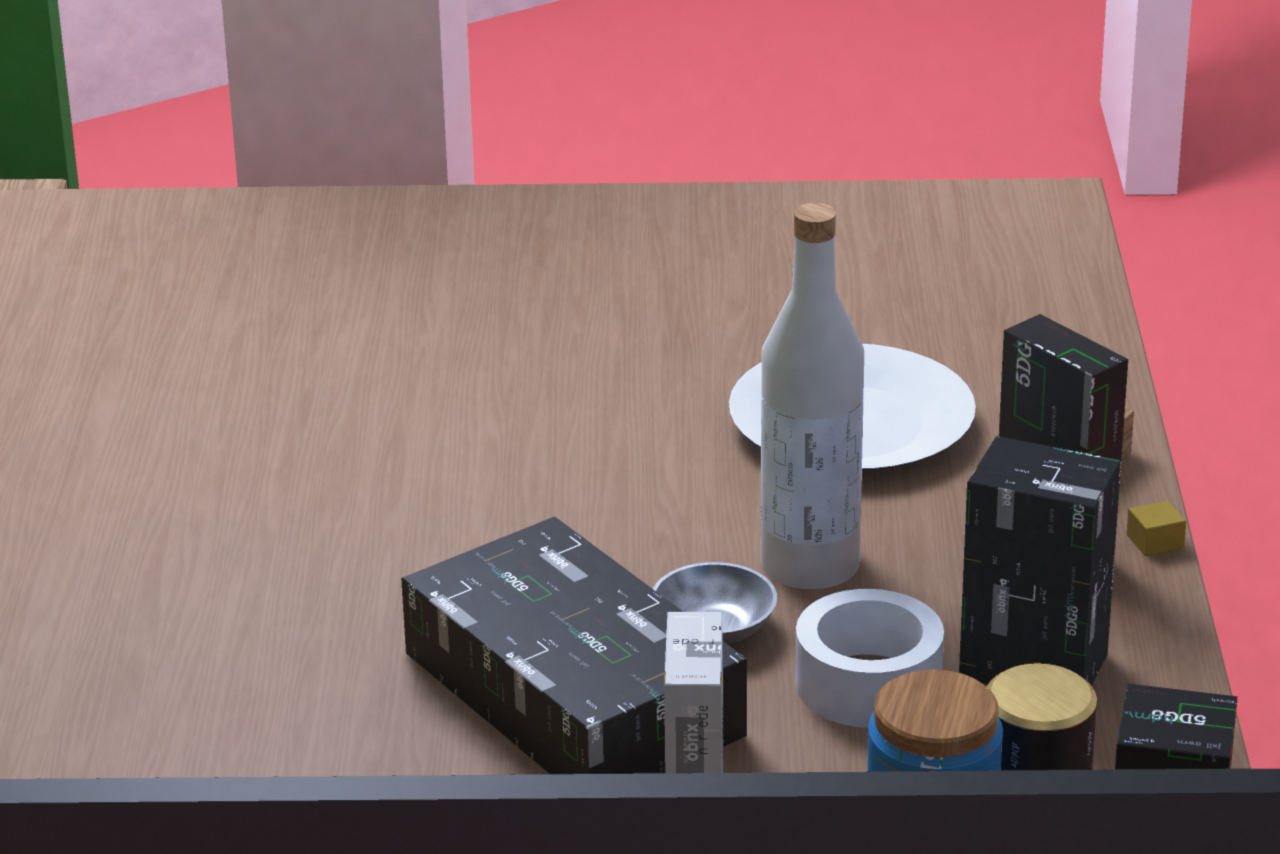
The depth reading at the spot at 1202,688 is 2.4 metres.
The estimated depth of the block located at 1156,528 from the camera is 2.5 metres.
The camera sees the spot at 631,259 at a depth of 3.0 metres.
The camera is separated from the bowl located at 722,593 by 2.5 metres.
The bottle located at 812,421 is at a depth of 2.4 metres.
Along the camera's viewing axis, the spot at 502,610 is 2.4 metres out.
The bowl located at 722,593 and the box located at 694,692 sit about 0.4 metres from each other.
